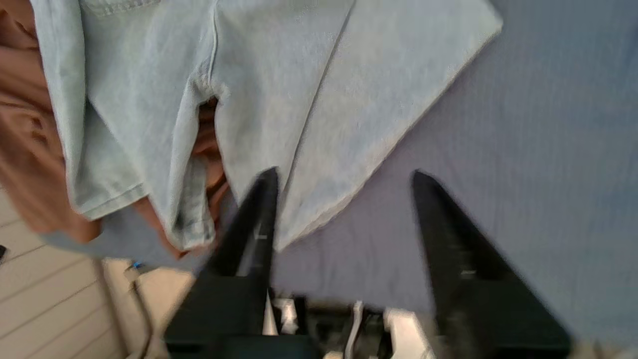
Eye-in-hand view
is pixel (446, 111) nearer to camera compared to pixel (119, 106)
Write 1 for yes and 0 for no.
1

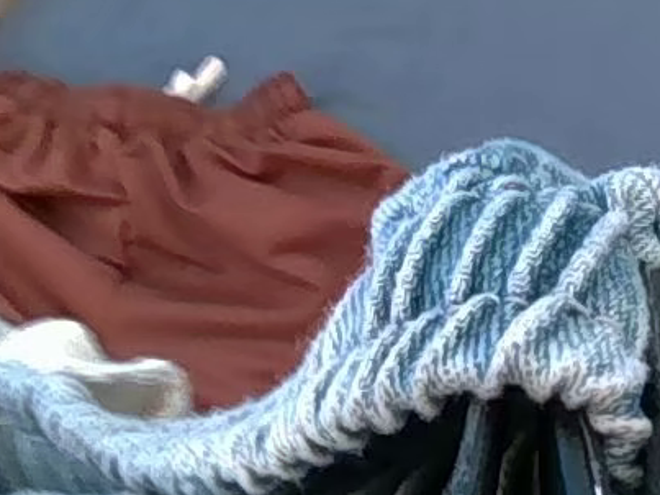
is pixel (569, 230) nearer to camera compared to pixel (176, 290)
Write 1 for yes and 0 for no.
1

